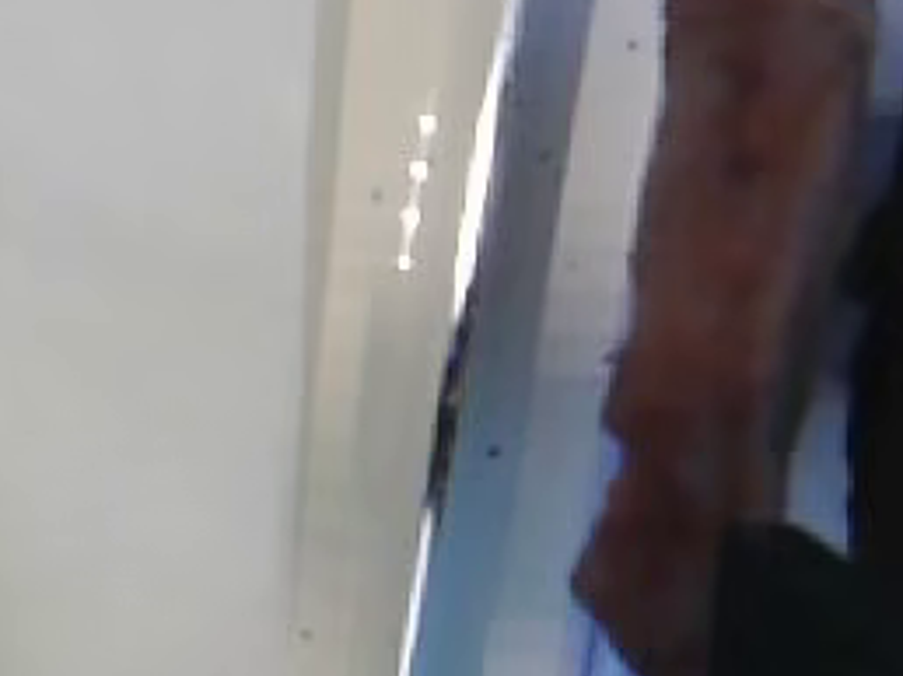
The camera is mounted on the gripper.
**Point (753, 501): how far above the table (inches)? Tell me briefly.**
It's 3.4in up.

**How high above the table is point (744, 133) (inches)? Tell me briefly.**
Its height is 3.5in.

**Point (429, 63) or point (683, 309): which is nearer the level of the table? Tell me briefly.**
Point (429, 63) is lower.

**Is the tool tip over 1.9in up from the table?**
yes

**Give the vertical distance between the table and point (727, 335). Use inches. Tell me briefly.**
Its height is 3.5in.

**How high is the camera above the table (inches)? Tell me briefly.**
The camera is at 8.8in.

